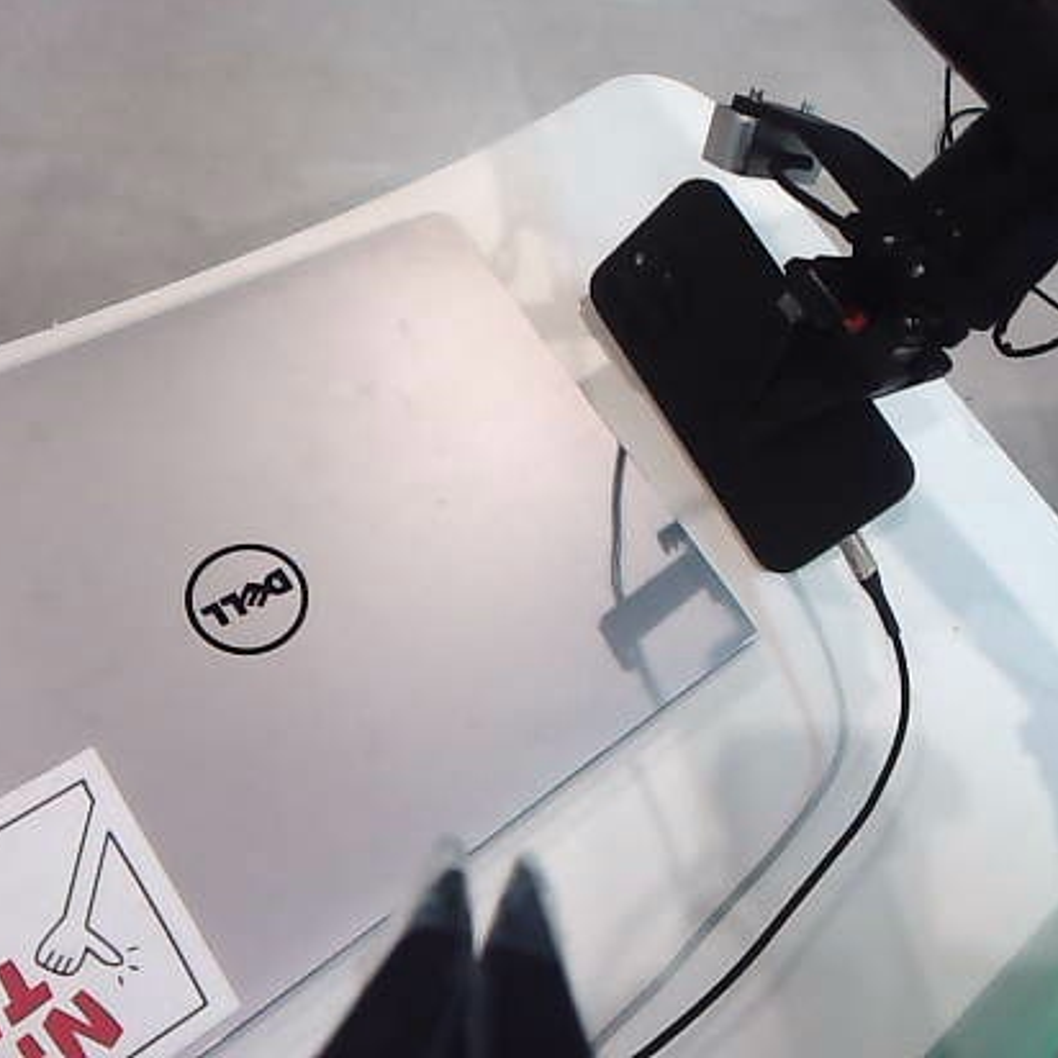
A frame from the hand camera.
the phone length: 164 millimeters
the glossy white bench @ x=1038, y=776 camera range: 501 millimeters
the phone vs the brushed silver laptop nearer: the brushed silver laptop
